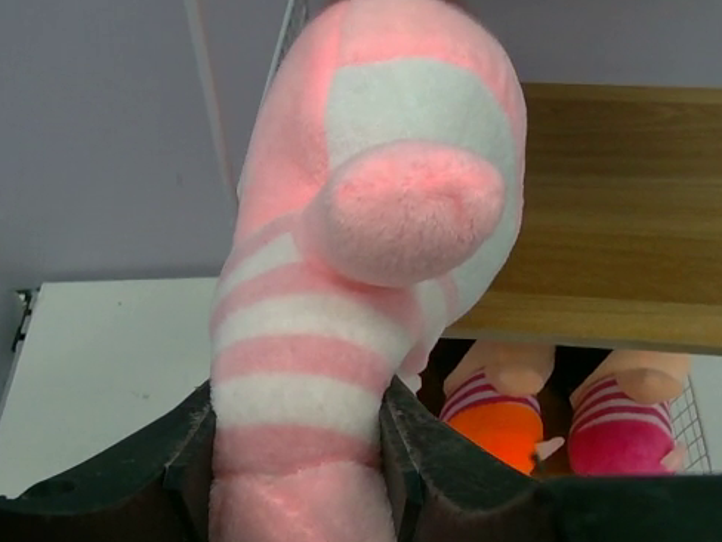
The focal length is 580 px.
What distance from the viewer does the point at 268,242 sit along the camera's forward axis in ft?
0.43

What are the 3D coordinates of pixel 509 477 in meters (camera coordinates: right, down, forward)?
(0.020, 0.028, 0.077)

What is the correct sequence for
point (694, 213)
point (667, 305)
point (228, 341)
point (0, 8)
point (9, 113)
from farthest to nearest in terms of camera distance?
1. point (9, 113)
2. point (0, 8)
3. point (694, 213)
4. point (667, 305)
5. point (228, 341)

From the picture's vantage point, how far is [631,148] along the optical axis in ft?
1.11

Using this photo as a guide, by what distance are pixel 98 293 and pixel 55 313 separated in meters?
0.04

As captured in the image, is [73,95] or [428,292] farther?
[73,95]

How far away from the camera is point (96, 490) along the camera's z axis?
0.223 ft

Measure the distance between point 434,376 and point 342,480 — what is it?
35.9 cm

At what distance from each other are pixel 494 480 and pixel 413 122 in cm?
8.3

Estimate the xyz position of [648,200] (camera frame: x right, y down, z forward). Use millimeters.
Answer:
(151, -36, 313)

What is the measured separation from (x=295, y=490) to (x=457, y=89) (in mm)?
96

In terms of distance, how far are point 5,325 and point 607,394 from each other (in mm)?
560

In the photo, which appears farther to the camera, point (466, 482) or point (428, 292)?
point (428, 292)

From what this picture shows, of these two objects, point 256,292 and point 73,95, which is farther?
point 73,95

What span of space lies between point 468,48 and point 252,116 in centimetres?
32.4

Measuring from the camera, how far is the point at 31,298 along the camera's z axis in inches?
23.13

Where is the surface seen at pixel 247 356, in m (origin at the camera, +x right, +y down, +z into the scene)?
(-0.023, 0.017, 0.114)

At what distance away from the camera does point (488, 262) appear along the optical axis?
0.507 feet

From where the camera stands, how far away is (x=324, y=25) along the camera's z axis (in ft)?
0.49

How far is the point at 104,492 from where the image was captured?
0.07 m

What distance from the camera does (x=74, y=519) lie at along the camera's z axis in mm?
48

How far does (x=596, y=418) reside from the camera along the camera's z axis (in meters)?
0.39

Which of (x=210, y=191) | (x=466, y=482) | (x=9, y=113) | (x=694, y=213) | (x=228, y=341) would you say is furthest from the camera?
(x=210, y=191)
